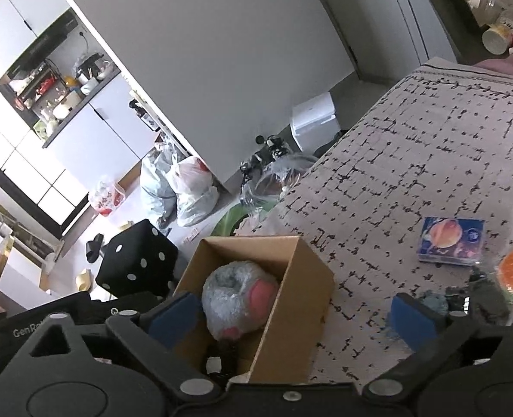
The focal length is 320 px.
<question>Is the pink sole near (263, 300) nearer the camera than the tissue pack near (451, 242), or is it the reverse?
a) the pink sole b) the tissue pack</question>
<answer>b</answer>
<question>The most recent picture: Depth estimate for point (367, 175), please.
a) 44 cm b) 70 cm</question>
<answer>a</answer>
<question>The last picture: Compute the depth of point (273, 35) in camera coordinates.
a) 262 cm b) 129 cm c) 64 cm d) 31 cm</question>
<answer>b</answer>
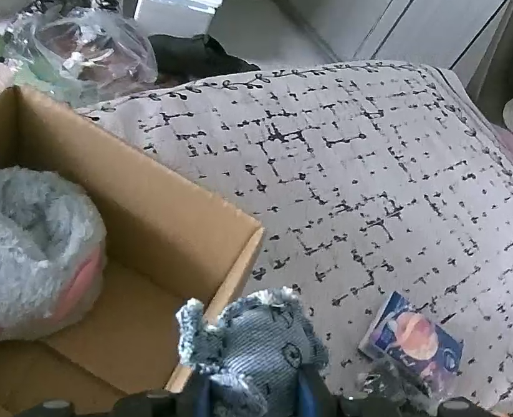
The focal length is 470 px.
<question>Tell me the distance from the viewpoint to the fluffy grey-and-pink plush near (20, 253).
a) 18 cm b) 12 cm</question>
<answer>a</answer>
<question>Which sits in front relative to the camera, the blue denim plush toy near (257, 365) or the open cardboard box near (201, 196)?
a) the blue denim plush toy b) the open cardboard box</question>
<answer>a</answer>
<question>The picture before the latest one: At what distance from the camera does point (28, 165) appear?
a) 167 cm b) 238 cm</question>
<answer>b</answer>
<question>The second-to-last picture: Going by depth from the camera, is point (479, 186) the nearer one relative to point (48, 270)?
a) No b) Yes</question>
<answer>b</answer>
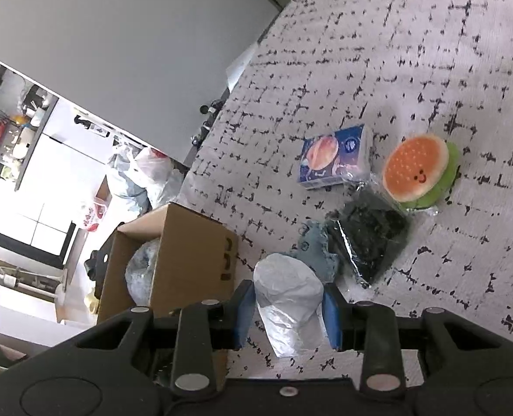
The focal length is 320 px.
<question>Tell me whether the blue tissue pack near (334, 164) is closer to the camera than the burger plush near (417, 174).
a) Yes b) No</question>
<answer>b</answer>
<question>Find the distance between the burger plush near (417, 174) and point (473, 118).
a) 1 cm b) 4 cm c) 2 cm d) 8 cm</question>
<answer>d</answer>
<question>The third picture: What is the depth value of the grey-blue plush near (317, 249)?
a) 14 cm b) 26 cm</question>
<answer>b</answer>
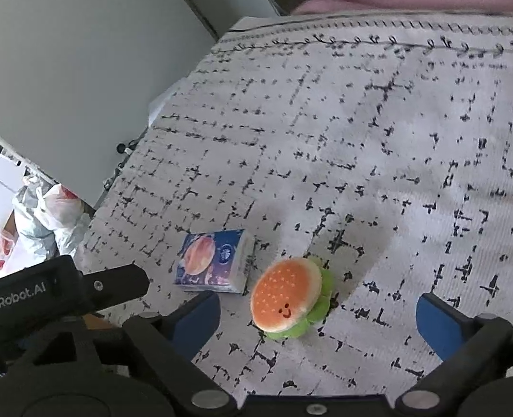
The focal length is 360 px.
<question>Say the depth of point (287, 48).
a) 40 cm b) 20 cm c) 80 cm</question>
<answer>a</answer>
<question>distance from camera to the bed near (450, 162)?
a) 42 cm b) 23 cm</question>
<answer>b</answer>
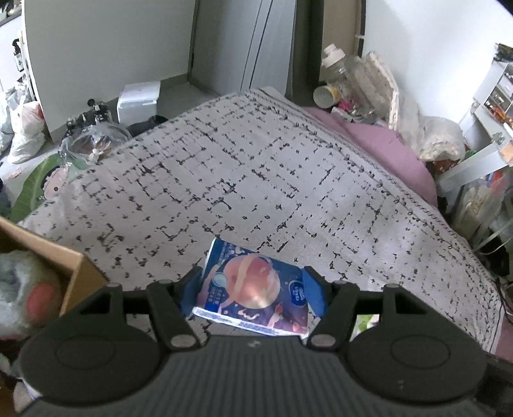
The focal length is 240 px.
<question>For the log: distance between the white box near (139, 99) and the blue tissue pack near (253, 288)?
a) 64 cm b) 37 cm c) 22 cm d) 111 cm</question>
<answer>d</answer>
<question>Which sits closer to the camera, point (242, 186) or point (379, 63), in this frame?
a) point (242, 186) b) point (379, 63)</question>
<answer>a</answer>
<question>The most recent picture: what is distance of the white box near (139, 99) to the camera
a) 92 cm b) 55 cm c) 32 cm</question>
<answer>a</answer>
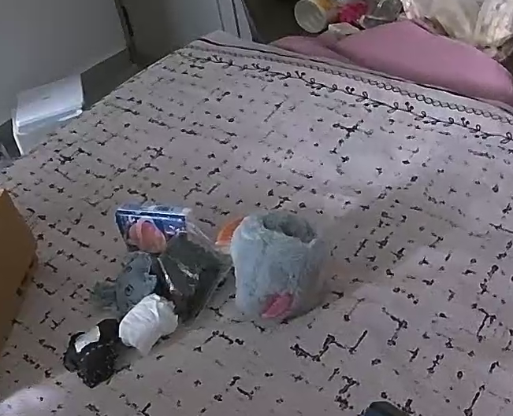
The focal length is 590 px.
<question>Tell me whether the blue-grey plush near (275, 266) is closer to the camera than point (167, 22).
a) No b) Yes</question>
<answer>b</answer>
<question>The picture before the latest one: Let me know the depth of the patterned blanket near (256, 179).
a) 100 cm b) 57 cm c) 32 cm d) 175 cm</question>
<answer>c</answer>
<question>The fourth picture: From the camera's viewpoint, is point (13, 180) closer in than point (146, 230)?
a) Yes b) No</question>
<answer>b</answer>
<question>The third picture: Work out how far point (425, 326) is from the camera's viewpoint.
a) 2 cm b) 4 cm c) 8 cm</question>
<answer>c</answer>
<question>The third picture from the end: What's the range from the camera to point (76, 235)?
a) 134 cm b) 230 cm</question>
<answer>a</answer>
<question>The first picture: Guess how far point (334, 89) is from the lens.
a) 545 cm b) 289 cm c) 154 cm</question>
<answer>c</answer>
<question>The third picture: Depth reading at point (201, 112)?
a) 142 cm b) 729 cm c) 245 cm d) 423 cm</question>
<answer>a</answer>
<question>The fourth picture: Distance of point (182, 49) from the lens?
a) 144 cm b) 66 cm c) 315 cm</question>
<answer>a</answer>
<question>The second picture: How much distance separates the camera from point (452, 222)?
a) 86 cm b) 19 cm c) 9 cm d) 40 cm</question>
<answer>d</answer>
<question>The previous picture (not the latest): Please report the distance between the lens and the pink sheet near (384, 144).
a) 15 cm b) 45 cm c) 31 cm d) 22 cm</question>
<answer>b</answer>
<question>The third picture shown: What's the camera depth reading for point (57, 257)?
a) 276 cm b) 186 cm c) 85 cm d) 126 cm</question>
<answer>a</answer>
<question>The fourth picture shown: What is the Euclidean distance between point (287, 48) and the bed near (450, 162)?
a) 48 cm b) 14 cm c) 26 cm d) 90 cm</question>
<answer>c</answer>
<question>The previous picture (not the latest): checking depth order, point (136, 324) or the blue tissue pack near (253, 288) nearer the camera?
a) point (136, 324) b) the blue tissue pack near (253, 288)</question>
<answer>b</answer>
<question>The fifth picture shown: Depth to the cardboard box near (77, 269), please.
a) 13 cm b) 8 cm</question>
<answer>a</answer>
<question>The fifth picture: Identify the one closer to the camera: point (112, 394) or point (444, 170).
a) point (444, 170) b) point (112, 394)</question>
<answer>b</answer>
